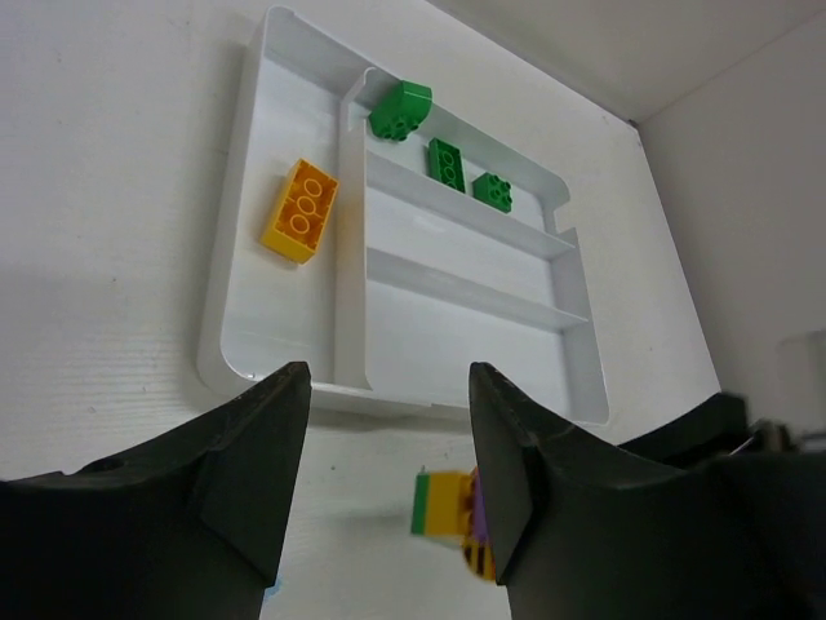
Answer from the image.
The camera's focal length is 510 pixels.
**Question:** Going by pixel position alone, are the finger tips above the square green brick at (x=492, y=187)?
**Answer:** No.

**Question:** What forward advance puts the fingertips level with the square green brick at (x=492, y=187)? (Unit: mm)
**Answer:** Approximately 311mm.

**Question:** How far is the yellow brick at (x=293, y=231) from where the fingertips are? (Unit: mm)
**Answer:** 195mm away.

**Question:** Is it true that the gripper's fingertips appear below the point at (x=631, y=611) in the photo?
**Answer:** No.

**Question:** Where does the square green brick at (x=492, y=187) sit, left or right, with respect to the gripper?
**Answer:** Confirmed: right.

